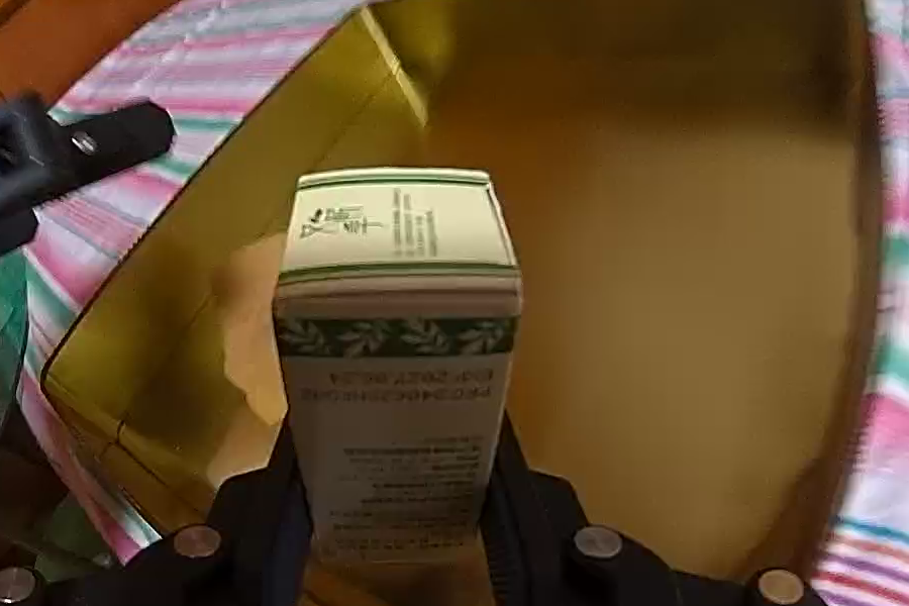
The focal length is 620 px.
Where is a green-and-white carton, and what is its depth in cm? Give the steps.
Pixel: (399, 322)
Opposite edges: (281, 368), (510, 368)
Size in the image = 510 − 281 = 229 px
True size ≈ 3.1 cm
Distance = focal length × true size / size in the image = 620 × 3.1 / 229 = 8.4 cm
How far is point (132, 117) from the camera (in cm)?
16.1
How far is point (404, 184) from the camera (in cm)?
9.5
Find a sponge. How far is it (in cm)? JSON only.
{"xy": [247, 322], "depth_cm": 27.9}
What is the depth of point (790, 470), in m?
0.138
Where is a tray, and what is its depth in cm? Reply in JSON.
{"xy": [611, 29], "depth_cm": 27.1}
